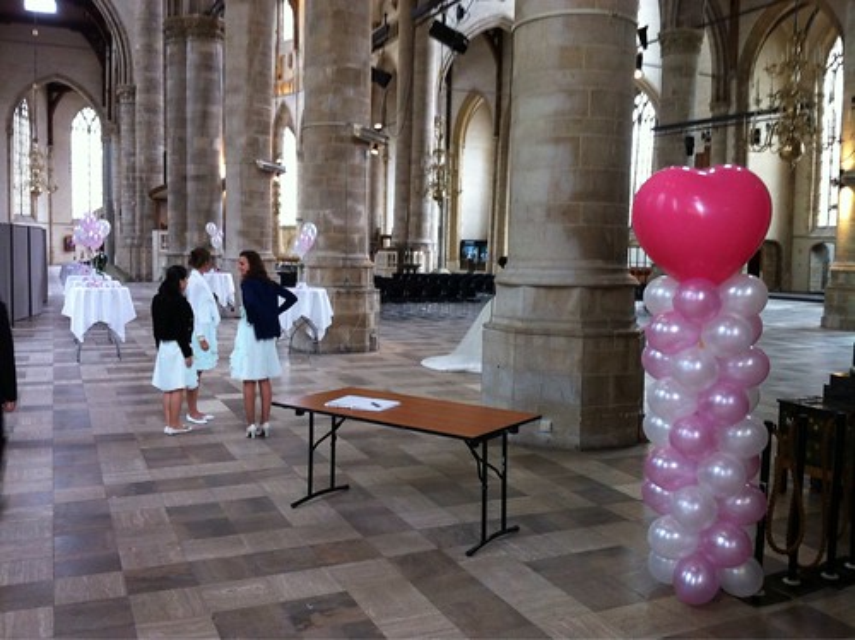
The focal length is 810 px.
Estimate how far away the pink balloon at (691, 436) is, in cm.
381.4
